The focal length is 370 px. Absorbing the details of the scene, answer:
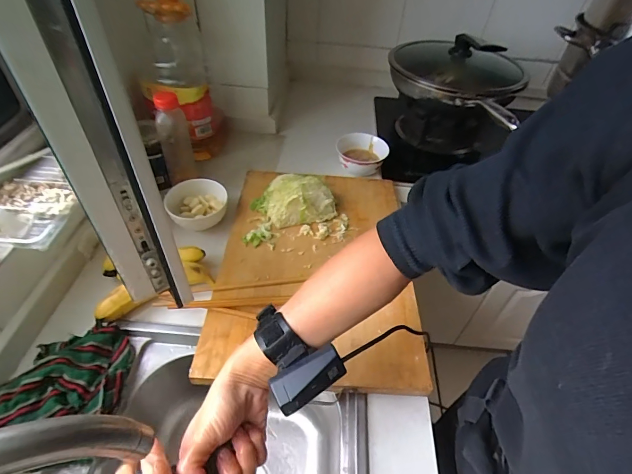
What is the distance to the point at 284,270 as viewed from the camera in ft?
2.068

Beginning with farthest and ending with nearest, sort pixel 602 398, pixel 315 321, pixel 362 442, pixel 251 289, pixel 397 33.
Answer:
pixel 397 33 > pixel 251 289 > pixel 362 442 > pixel 315 321 > pixel 602 398

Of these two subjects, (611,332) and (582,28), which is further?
(582,28)

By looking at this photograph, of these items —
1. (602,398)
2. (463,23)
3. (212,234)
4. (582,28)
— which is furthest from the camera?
(463,23)

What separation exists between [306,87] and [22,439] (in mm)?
1192

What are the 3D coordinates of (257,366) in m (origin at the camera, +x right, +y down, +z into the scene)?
(-0.057, 0.126, 0.357)

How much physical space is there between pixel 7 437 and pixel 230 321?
0.374m

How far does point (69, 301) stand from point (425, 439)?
24.19 inches

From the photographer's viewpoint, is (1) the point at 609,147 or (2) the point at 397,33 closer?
(1) the point at 609,147

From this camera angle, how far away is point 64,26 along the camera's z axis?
231mm

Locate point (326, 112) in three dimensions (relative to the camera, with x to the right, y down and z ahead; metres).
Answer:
(0.036, -0.420, 1.238)

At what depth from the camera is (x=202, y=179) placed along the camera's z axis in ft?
2.392

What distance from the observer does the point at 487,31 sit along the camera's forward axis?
1030 mm

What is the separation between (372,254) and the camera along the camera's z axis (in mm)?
343

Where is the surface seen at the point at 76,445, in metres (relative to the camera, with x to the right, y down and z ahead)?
(-0.136, 0.118, 0.208)

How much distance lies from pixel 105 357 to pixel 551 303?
0.553 meters

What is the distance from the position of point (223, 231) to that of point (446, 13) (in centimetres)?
111.2

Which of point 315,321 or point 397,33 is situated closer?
point 315,321

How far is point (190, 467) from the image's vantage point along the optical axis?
0.972 ft

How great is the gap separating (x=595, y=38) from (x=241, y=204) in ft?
2.802

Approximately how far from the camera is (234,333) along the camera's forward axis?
0.549 meters

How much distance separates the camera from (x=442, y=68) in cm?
90.3

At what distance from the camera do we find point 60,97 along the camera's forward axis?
253 millimetres
